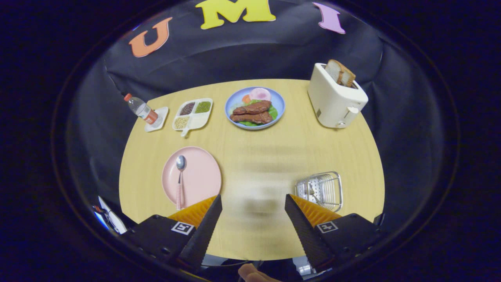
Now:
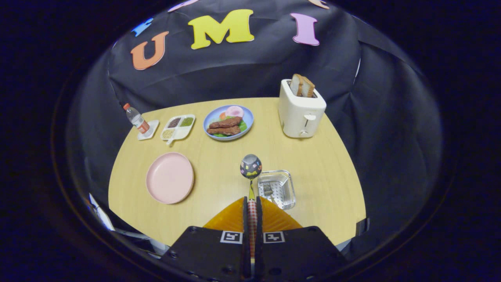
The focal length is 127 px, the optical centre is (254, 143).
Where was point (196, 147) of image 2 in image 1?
[219, 139]
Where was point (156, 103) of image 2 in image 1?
[162, 88]
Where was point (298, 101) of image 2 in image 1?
[342, 91]
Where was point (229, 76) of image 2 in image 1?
[248, 55]
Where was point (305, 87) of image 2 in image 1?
[345, 76]
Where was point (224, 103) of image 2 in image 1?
[245, 84]
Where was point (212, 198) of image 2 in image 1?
[246, 199]
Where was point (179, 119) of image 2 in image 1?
[193, 104]
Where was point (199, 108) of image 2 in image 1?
[216, 90]
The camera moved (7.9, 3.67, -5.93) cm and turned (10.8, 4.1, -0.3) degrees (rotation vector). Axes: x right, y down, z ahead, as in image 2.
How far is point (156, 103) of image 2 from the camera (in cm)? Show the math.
Match in image 1: (162, 88)
Lens distortion: too large to triangulate
Estimated depth ~ 67.0 cm
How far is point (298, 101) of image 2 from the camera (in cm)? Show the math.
Match in image 1: (342, 91)
Lens distortion: too large to triangulate
Estimated depth ~ 33.1 cm
